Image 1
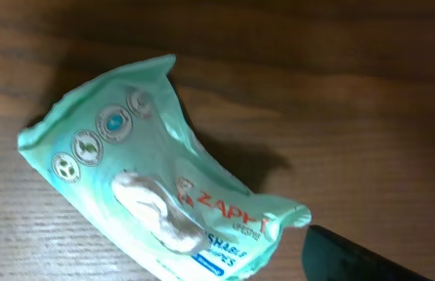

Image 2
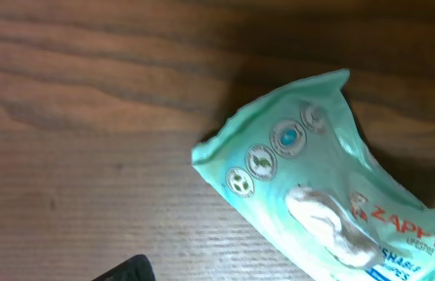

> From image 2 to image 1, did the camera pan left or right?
right
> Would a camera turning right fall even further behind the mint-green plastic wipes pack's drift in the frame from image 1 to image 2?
no
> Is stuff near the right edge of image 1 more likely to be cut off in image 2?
yes
